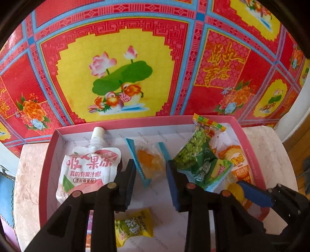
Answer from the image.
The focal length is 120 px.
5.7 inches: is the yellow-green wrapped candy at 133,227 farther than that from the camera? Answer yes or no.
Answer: No.
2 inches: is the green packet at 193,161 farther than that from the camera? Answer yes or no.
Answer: Yes.
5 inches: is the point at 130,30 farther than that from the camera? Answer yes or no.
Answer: No.
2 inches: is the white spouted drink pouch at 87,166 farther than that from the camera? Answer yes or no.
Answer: Yes.
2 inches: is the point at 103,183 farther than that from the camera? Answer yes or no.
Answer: Yes.
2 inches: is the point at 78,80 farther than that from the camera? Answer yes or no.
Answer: Yes.
